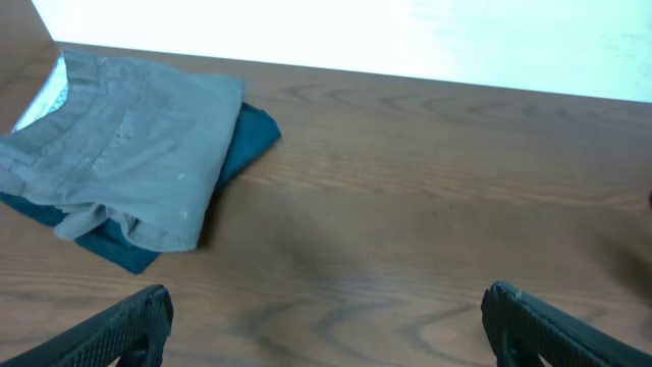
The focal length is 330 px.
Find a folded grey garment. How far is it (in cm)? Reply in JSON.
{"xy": [123, 153], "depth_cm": 41.5}
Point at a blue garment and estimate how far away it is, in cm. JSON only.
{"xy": [253, 141], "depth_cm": 52.0}
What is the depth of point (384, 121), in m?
0.66
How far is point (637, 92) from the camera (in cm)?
78.5
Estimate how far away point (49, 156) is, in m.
0.39
